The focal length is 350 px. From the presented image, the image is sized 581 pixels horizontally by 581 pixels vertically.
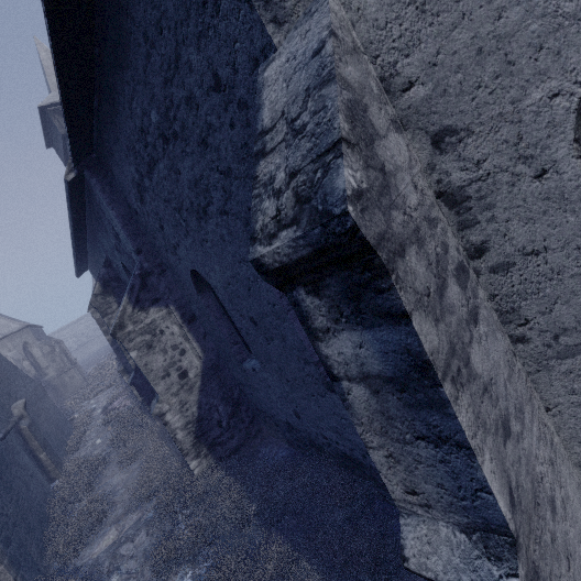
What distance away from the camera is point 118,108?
4870 mm

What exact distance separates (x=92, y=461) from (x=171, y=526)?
21.9 feet

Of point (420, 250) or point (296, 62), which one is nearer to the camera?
point (420, 250)

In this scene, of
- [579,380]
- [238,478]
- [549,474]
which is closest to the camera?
[549,474]

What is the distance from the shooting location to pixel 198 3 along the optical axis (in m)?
2.65

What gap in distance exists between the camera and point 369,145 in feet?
5.90

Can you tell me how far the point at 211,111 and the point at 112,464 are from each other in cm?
1225

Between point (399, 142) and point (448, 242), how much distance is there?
69 cm

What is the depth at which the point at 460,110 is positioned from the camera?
2247 mm

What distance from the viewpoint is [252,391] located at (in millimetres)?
7468

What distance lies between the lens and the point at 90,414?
1857cm

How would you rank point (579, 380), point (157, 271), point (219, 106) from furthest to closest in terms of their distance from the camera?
1. point (157, 271)
2. point (219, 106)
3. point (579, 380)

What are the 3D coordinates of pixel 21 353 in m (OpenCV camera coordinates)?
(-23.30, 5.45, 29.08)

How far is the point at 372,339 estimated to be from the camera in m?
1.78

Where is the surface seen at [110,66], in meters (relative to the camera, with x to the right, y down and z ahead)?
(-2.34, -2.91, 4.34)

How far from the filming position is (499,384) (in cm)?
216

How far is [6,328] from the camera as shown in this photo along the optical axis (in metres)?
29.3

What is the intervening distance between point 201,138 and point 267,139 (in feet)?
6.12

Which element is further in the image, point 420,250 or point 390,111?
point 390,111

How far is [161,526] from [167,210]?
6.31 meters

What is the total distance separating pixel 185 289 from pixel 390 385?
6.09 meters

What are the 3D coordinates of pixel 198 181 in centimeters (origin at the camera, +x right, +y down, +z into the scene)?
(-114, -135, 422)

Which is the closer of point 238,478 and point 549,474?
point 549,474
